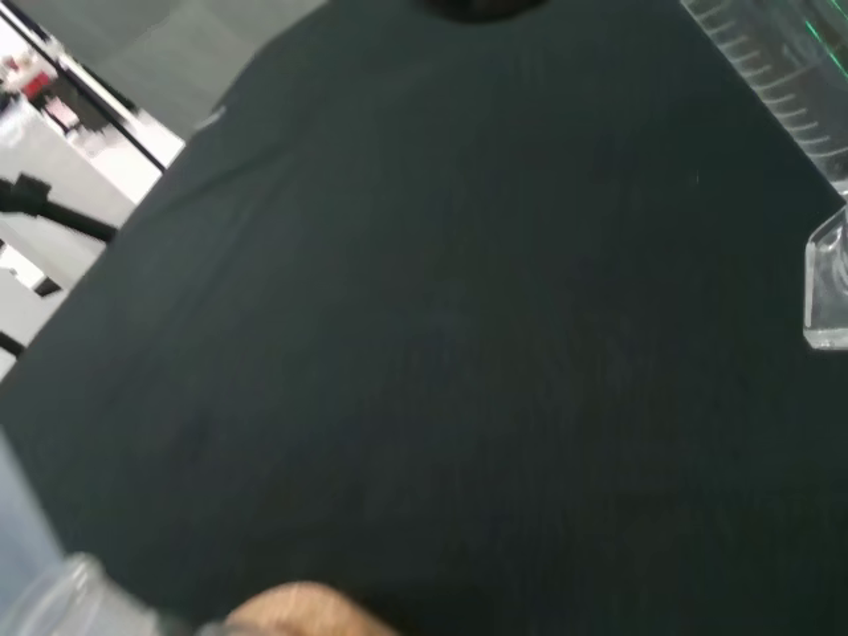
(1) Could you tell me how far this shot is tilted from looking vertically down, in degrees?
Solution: 59
